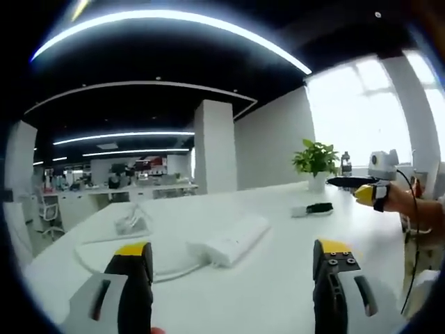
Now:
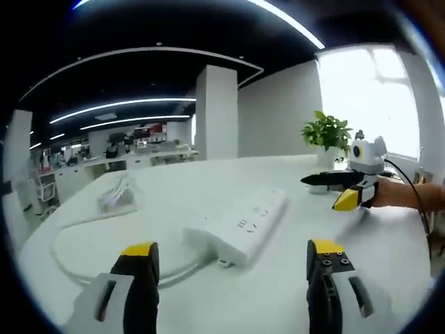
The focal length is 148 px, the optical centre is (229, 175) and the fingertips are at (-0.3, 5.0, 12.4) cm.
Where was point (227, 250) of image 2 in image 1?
[217, 255]
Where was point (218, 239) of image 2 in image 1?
[211, 248]
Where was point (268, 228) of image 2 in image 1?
[251, 242]
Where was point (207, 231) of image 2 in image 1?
[204, 243]
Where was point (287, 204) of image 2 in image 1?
[271, 227]
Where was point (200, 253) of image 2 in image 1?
[198, 259]
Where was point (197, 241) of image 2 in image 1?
[197, 251]
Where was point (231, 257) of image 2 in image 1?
[219, 260]
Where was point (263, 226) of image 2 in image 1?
[246, 240]
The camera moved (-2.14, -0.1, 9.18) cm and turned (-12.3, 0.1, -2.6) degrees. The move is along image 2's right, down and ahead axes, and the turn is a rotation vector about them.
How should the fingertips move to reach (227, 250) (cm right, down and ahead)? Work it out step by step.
Same point in image 1: (217, 255)
Lens distortion: too large to triangulate
Depth by eye ≈ 14.3 cm
Right of the camera ≈ -0.2 cm
Down from the camera ≈ 7.9 cm
From the fingertips = (right, down, depth) − fingertips = (-0.2, 7.9, 14.3) − (-0.3, 5.0, 12.4) = (0.1, 2.9, 1.9) cm
Would closing now pinch that exact spot? no
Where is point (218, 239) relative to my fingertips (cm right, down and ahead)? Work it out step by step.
Same point in image 1: (211, 248)
Lens distortion: too large to triangulate
Depth by eye ≈ 14.9 cm
Right of the camera ≈ -1.2 cm
Down from the camera ≈ 6.9 cm
From the fingertips = (right, down, depth) − fingertips = (-1.2, 6.9, 14.9) − (-0.3, 5.0, 12.4) = (-0.9, 1.9, 2.5) cm
Would closing now pinch that exact spot? no
